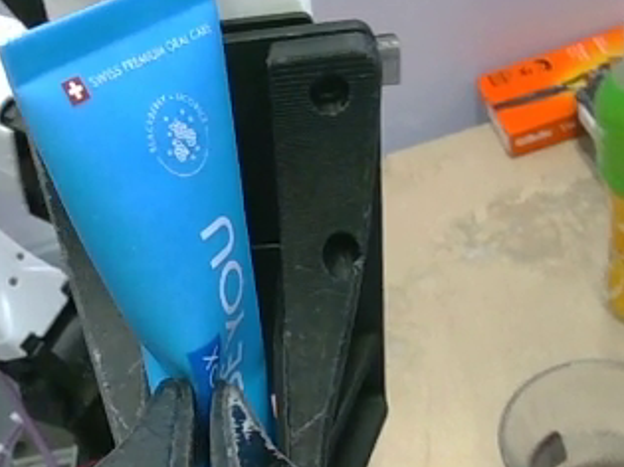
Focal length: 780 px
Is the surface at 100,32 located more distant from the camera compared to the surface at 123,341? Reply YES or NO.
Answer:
NO
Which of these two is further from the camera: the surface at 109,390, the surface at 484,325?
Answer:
the surface at 484,325
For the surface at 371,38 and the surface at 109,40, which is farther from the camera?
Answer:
the surface at 371,38
